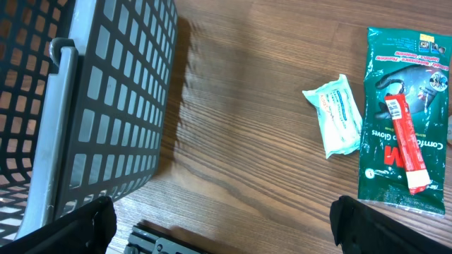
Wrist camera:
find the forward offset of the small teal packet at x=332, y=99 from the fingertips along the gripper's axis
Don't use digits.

Twenty-seven centimetres

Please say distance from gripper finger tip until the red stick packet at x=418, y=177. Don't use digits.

Thirty-nine centimetres

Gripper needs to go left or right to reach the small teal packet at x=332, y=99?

Right

